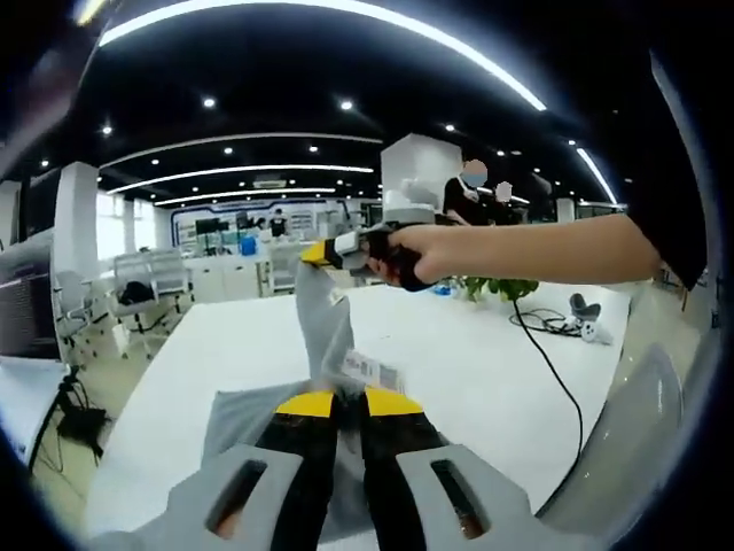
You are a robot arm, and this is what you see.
Query: Determine the distance from point 304,148 to the white desk at 482,379. Measure in centimetres.
Result: 502.7 centimetres
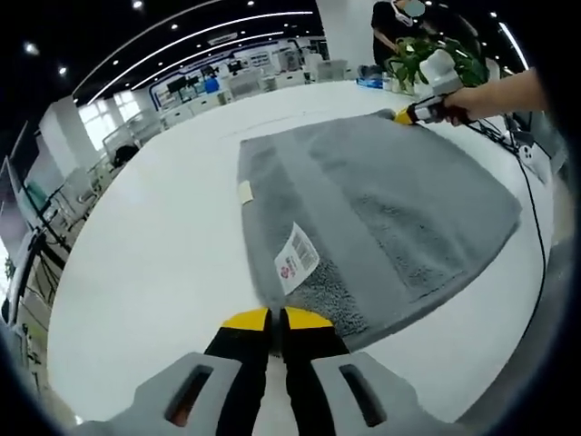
Query: Determine the distance from the white tabletop at 154,263 to the grey terry towel at 381,213. Measure in centimetres.
Result: 24.4 centimetres
